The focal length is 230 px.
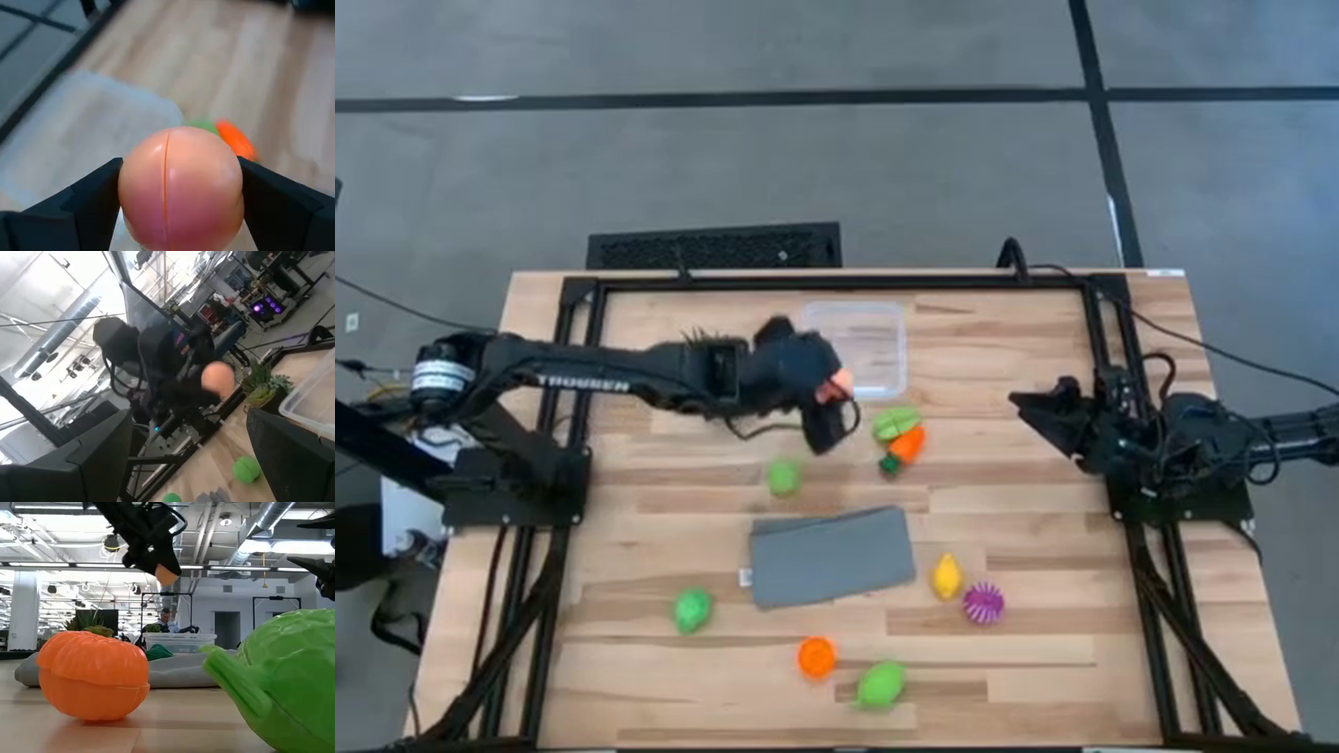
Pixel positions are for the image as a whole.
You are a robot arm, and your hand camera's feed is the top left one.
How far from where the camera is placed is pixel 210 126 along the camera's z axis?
30.9 centimetres

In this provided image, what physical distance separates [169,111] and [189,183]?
0.902 feet

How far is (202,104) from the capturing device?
349 millimetres

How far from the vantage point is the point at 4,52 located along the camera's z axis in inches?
68.46

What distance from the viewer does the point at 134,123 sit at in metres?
0.337

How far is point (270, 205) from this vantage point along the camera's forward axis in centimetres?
7.6

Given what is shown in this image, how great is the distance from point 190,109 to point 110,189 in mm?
270

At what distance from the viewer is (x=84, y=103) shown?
1.177ft

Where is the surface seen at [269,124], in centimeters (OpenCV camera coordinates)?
(14.3, 0.0, 32.6)

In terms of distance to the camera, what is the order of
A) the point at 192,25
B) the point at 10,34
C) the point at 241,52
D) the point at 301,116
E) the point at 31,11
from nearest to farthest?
the point at 301,116 < the point at 241,52 < the point at 192,25 < the point at 10,34 < the point at 31,11

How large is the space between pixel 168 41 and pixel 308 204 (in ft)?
1.316

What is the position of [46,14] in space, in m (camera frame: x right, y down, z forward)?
(-1.076, -0.988, 1.954)

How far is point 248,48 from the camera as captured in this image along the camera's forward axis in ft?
1.316

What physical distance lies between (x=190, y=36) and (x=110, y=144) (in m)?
0.251

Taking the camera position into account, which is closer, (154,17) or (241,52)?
(241,52)

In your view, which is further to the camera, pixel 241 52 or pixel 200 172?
pixel 241 52

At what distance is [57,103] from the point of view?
0.361 meters
